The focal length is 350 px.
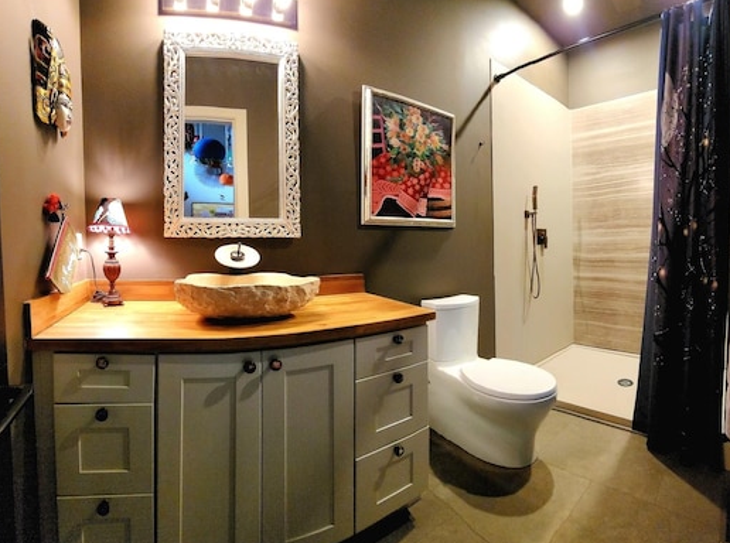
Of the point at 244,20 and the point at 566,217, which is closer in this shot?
the point at 244,20

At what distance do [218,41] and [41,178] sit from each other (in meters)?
0.90

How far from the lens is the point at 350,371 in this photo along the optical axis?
1.15 m

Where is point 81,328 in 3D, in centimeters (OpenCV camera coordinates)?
(-84, 17, 106)

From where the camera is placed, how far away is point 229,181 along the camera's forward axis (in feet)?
5.17

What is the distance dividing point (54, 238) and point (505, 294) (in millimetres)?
2396

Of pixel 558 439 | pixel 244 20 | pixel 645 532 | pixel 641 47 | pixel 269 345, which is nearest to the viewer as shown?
pixel 269 345

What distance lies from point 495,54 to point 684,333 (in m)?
2.05

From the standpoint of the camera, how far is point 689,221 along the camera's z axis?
1696 mm

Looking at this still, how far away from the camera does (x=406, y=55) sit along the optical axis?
1.94 meters

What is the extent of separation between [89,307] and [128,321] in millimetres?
321

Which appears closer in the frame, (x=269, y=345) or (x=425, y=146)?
(x=269, y=345)

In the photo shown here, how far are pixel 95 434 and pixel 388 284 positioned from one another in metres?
1.34

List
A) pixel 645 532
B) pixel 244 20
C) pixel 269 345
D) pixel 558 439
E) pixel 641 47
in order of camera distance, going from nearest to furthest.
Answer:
pixel 269 345 → pixel 645 532 → pixel 244 20 → pixel 558 439 → pixel 641 47

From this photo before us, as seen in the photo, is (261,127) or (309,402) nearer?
(309,402)

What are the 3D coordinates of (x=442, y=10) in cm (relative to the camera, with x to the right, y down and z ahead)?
(46, -154, 207)

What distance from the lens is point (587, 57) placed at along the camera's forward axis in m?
3.03

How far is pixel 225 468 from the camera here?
40.3 inches

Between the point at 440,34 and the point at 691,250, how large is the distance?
180cm

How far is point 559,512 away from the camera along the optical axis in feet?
4.49

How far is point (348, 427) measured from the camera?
1.15m

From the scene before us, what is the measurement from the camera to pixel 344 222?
1793 millimetres

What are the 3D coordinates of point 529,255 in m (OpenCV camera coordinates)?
(1.28, -0.12, 2.65)
